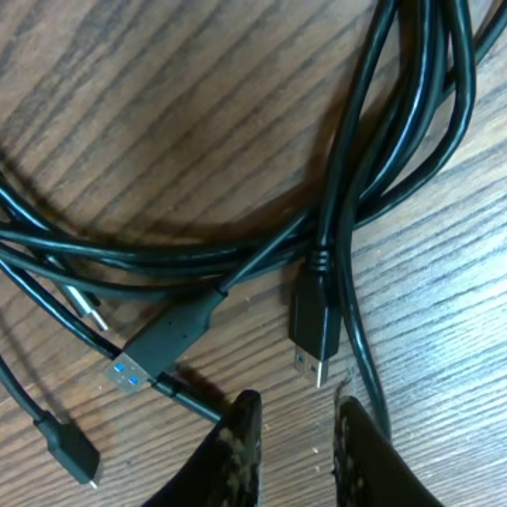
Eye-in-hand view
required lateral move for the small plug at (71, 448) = left
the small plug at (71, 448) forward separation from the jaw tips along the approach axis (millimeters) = 54
